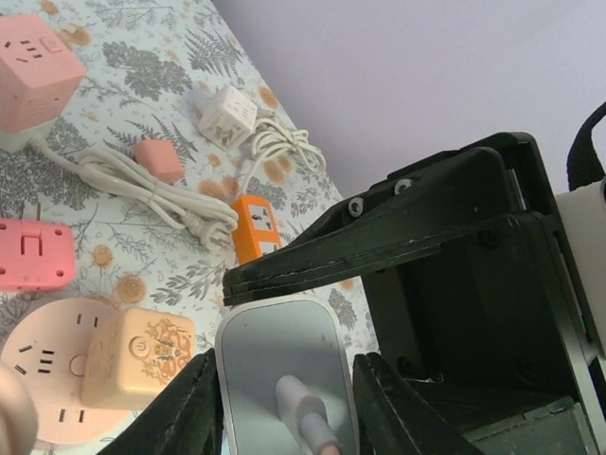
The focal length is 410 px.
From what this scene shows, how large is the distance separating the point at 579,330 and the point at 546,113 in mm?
623

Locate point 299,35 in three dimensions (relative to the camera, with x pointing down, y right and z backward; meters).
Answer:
(-0.349, -0.007, -0.743)

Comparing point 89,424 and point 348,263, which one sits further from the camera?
point 89,424

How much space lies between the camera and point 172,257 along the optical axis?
41.8 cm

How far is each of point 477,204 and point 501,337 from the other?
45 millimetres

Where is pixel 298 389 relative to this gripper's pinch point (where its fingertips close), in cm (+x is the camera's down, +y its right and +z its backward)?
(-0.3, 0.3, 1.5)

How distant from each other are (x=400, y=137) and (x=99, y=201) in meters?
0.524

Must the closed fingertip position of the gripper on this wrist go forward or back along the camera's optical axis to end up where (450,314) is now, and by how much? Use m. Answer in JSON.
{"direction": "forward", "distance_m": 0.047}

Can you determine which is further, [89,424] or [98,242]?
[98,242]

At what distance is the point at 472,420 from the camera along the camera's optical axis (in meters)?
0.108

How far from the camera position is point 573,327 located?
11.7 centimetres

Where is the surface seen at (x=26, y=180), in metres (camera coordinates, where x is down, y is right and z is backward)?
(-0.041, -0.240, -0.339)

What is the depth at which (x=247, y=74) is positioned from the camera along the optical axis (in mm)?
709

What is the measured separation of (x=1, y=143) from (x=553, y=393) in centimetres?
40.8

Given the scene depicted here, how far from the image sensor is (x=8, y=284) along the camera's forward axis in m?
0.282

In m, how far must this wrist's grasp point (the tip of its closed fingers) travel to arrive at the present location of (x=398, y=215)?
0.047

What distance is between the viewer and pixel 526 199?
13.2 centimetres

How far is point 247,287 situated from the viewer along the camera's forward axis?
93 millimetres

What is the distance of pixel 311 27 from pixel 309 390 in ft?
2.470

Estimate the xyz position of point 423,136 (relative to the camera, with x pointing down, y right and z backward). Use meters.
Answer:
(-0.156, 0.207, -0.718)

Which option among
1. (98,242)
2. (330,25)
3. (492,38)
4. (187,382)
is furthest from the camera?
(330,25)

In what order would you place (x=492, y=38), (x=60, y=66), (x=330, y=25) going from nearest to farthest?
(x=60, y=66) < (x=492, y=38) < (x=330, y=25)

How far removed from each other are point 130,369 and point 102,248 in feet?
0.508

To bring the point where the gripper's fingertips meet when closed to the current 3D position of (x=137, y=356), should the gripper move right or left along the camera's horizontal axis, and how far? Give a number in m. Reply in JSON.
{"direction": "left", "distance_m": 0.102}

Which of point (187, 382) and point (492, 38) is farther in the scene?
point (492, 38)

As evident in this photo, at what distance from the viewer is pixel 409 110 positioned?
71.1cm

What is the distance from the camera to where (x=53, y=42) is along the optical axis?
312 millimetres
